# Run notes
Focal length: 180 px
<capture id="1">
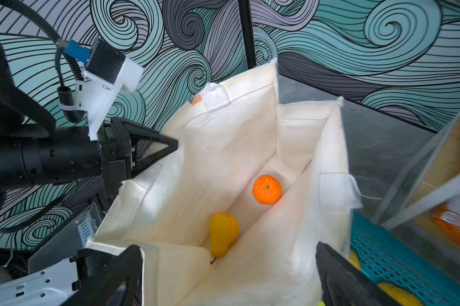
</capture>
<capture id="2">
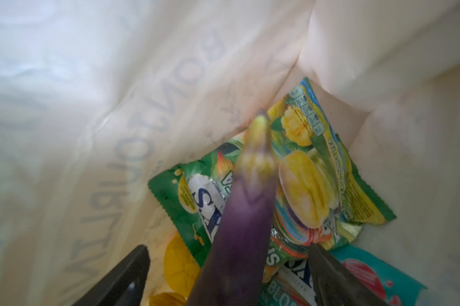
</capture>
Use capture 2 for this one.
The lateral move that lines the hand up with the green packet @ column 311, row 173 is 2.5 inches to the right.
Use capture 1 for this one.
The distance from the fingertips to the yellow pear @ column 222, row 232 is 12.6 inches.
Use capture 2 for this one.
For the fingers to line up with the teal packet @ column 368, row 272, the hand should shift 3.7 inches to the right.
